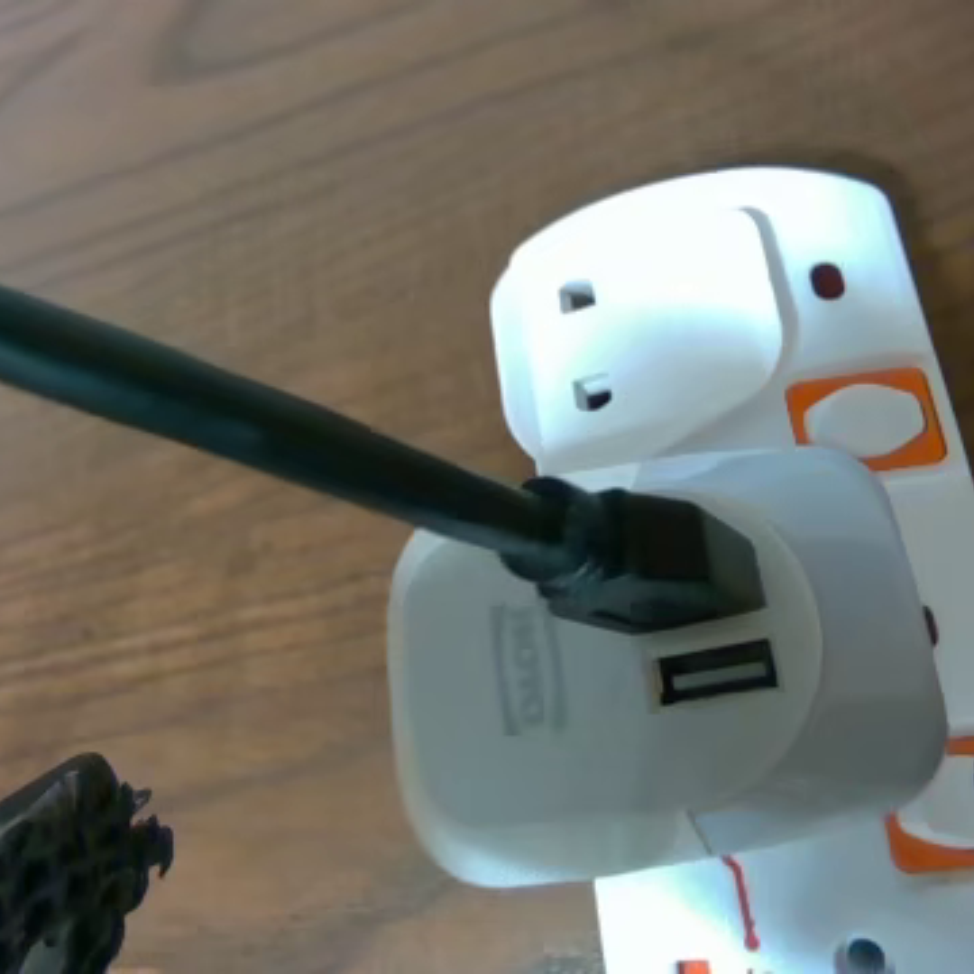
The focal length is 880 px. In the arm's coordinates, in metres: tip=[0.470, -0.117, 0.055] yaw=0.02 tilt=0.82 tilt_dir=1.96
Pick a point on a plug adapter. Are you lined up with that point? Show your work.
Plug adapter: pixel (612, 753)
Where the gripper would land if lowered vertically: (553, 803)
Gap right in the image ≈ 0.007 m
Gap up in the image ≈ 0.005 m
Image right, in the arm's axes = (cos(yaw), sin(yaw)) = (cos(0.02), sin(0.02)) = (1.000, 0.020)
Image up, in the arm's axes = (-sin(yaw), cos(yaw)) = (-0.020, 1.000)
Move = gap right · image right + gap up · image up = 0.007 · (1.000, 0.020) + 0.005 · (-0.020, 1.000) = (0.007, 0.005) m
Goal = tip + move = (0.470, -0.117) + (0.007, 0.005) = (0.477, -0.112) m
Length of the move = √(0.007² + 0.005²) = 0.009 m
Lined up (within 0.02 m)? 0.009 < 0.02, so yes
